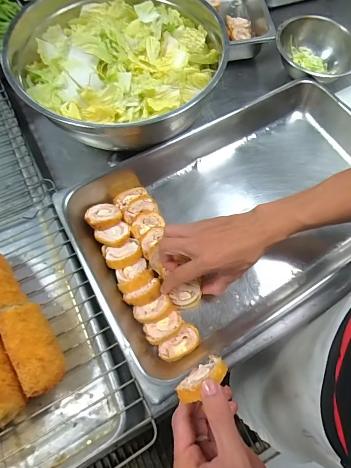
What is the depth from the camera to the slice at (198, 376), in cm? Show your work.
Opposite edges: (179, 401), (224, 362)
Real size parallel to the image plane ≈ 6.1 cm
Size in pixels = √((224 − 179)² + (401 − 362)²) = 60 px
Focal length ≈ 310 px
Distance from the camera = focal length × real size ÷ size in pixels = 310 × 6.1 ÷ 60 = 31.5 cm
